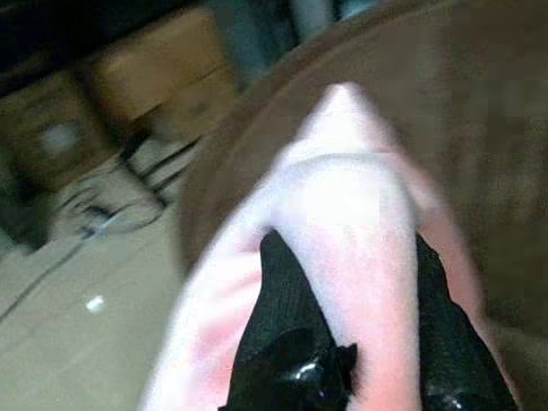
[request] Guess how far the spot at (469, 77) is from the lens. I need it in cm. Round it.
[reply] 43 cm
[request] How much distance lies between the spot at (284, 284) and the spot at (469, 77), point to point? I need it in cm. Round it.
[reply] 43 cm
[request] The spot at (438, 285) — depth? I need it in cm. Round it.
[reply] 6 cm
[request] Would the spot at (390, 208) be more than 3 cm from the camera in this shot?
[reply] yes
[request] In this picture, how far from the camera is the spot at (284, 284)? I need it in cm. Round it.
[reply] 7 cm
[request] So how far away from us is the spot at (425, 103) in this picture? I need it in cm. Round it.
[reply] 46 cm
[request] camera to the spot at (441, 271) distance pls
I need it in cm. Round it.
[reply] 7 cm
